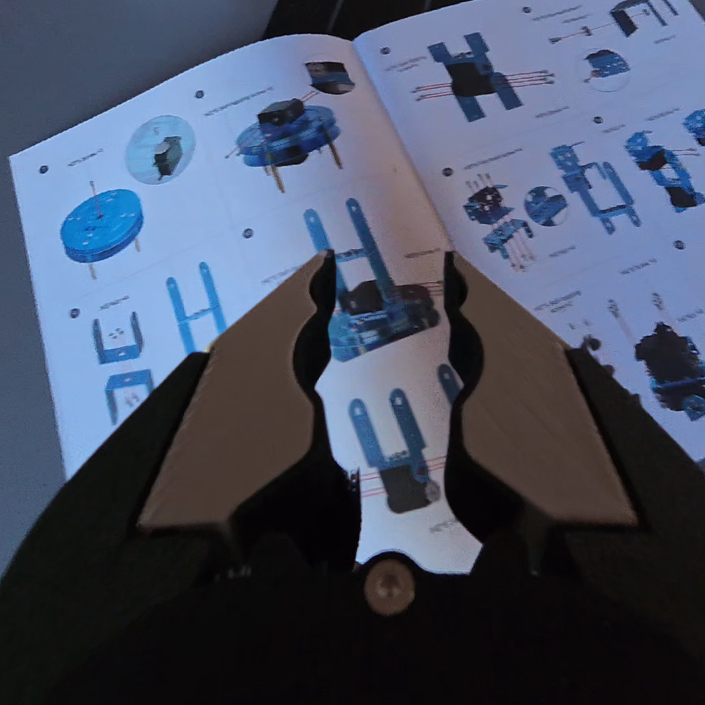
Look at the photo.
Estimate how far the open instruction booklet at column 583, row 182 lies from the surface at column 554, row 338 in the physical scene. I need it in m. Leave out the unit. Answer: 0.177
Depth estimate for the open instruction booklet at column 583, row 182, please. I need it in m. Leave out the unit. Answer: 0.222
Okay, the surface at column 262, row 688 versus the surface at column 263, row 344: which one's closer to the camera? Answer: surface at column 262, row 688
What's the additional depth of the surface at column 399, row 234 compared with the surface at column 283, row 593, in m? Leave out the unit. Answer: 0.157
